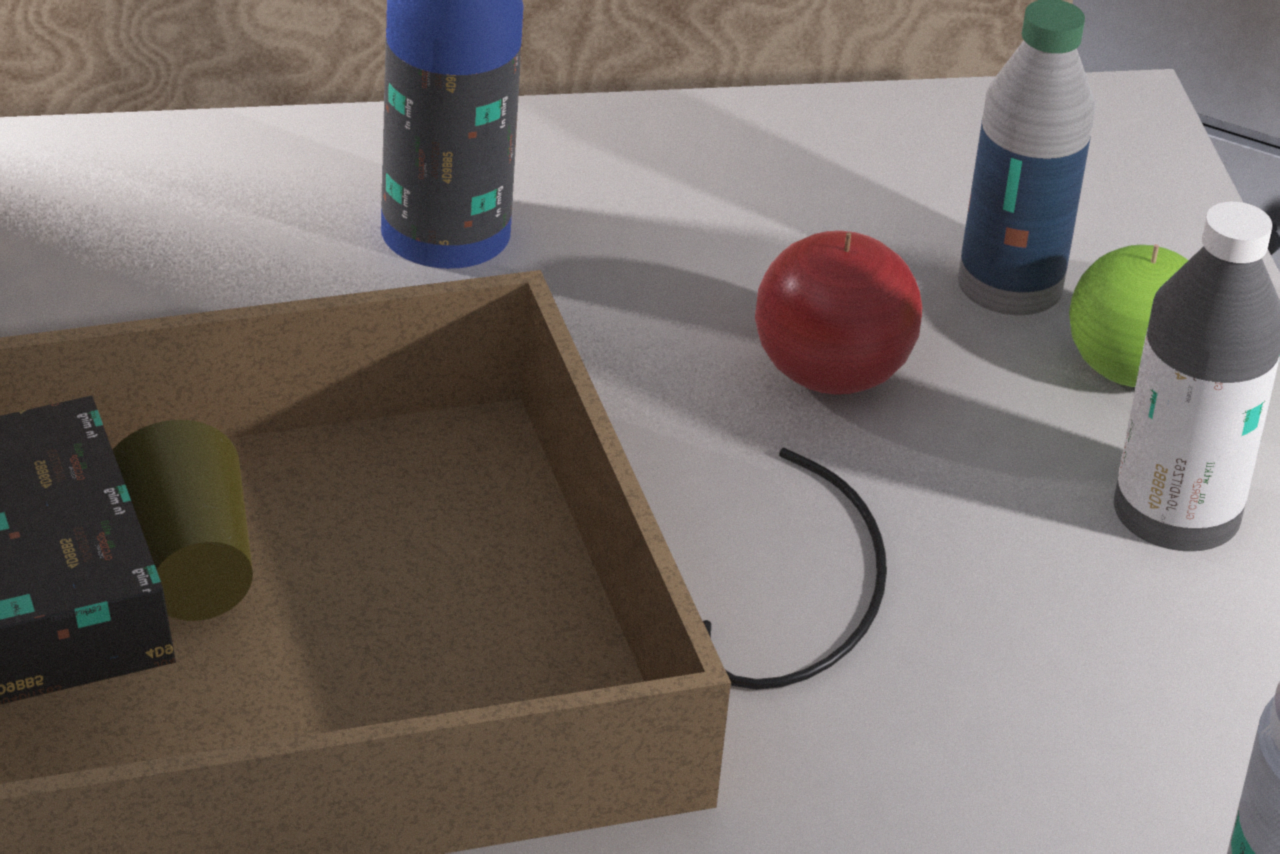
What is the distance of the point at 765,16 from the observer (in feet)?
7.333

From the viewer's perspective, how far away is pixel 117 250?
184.7 centimetres

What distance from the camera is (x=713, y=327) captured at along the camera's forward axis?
1.830 metres

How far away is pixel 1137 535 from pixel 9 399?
1.783 ft

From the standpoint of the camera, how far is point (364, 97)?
2221 mm

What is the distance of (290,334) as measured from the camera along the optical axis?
1701 millimetres

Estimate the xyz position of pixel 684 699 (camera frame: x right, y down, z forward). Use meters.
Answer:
(0.019, 0.116, 1.511)

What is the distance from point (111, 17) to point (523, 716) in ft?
2.643

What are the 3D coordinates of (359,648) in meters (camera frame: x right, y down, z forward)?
(-0.128, 0.101, 1.620)

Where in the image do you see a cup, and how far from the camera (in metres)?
[190, 514], 1.594 metres

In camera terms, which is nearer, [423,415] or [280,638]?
[280,638]

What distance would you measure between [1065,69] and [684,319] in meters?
0.233

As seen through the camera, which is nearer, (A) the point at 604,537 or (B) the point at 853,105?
(A) the point at 604,537

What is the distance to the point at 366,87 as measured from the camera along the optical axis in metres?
2.216

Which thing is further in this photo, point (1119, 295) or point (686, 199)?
point (686, 199)

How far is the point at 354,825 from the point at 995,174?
524 mm

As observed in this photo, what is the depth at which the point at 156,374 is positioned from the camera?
1.692 meters

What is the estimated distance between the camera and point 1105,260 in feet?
5.886
